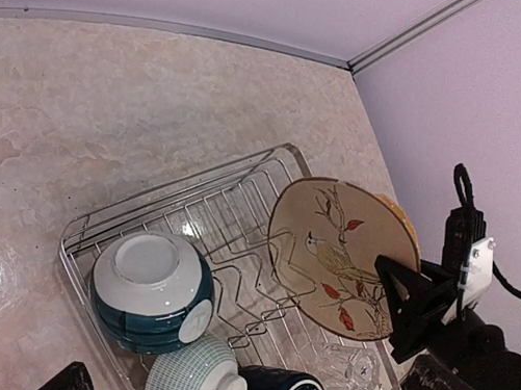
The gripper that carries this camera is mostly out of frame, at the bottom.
the tan speckled plate at (330, 227) side relative to gripper (left/right) ... right
forward end effector travel left to the dish rack at (218, 206) ... 14.8 inches
forward end effector travel left to the tan speckled plate at (330, 227) ... 10.7 inches
the dish rack at (218, 206) left/right from fingers ... 1.3 inches to the left
